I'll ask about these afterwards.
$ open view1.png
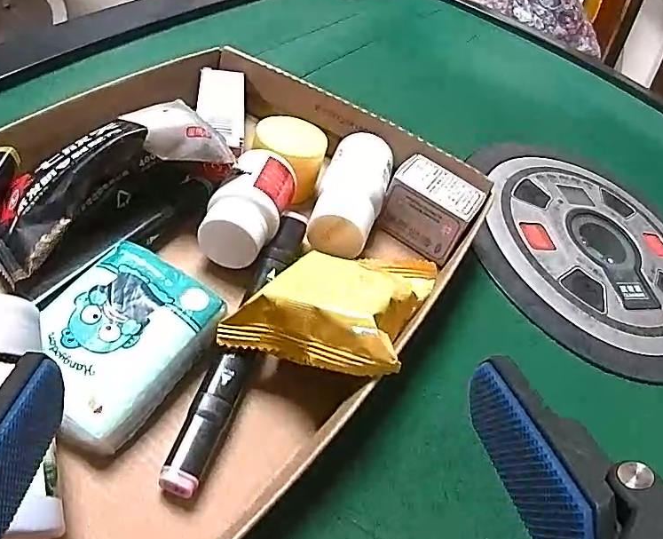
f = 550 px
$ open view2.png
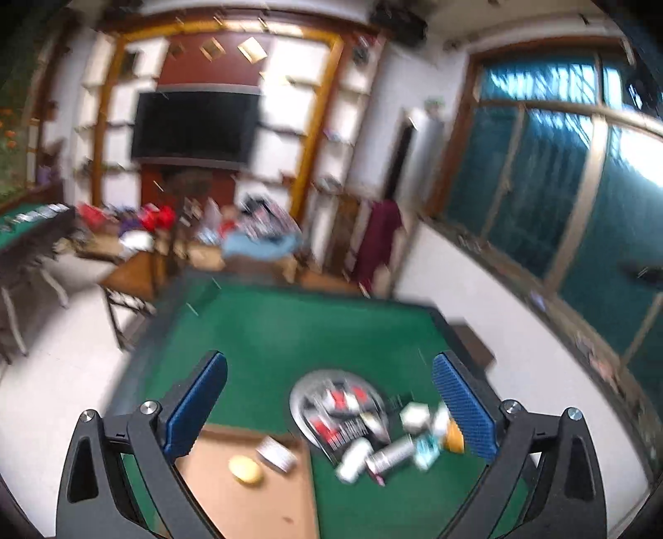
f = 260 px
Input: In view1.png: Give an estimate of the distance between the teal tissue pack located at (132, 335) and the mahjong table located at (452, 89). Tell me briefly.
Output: Roughly 37.4 centimeters.
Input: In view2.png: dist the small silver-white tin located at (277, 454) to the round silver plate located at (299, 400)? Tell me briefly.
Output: ~14.3 centimeters
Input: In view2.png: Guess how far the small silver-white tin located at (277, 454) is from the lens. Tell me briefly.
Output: Maybe 30.8 centimeters.
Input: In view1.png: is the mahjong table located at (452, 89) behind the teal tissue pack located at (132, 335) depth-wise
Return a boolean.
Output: True
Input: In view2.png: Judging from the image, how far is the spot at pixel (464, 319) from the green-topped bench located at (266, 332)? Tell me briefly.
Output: Around 143.9 centimeters, point to point.
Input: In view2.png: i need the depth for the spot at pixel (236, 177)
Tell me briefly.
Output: Depth: 202.0 centimeters.
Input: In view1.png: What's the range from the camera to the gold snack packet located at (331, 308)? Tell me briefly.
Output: Its depth is about 18.7 centimeters.
